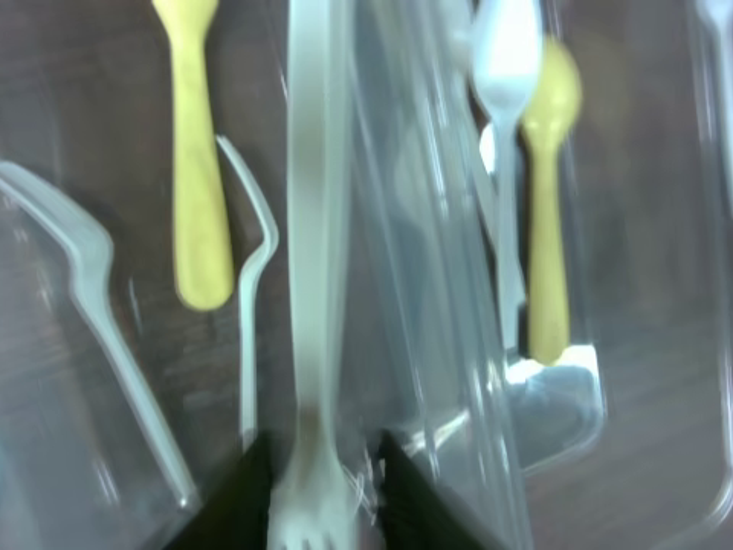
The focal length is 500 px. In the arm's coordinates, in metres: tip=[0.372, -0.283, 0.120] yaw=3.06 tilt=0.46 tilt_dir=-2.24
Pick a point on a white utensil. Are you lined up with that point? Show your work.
White utensil: at (724, 45)
Where the gripper would land: (250, 332)
Offset right in the picture ~ 0.258 m
Offset up in the picture ~ 0.149 m
Picture right, in the arm's axes = (cos(yaw), sin(yaw)) = (cos(3.06), sin(3.06)) = (-0.997, 0.082)
Picture up, in the arm's axes = (-sin(yaw), cos(yaw)) = (-0.082, -0.997)
Move = offset right * picture right + offset up * picture up = 0.258 * (-0.997, 0.082) + 0.149 * (-0.082, -0.997) = (-0.269, -0.127) m
Target = tip + move = (0.372, -0.283) + (-0.269, -0.127) = (0.103, -0.410) m
Length of the move = sqrt((-0.269)**2 + (-0.127)**2) = 0.297 m
Lined up (within 0.02 m)? 0.297 >= 0.02, so no
